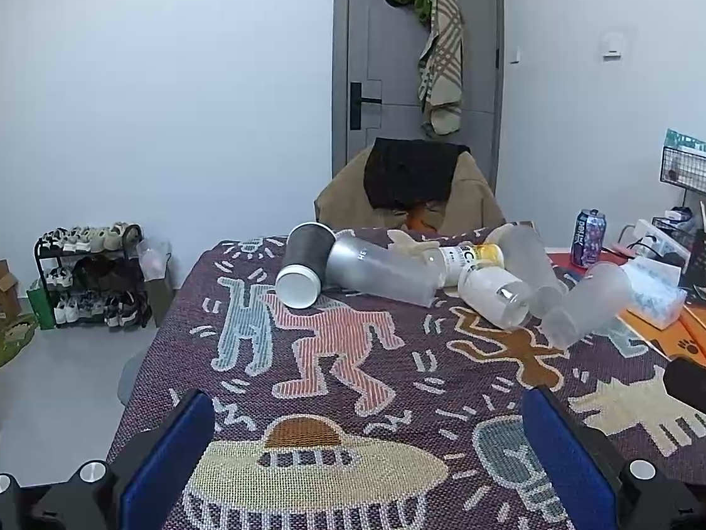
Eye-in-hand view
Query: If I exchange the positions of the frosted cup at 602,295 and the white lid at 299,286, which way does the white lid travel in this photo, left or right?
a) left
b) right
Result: b
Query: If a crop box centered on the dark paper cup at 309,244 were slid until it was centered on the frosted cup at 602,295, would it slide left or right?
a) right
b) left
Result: a
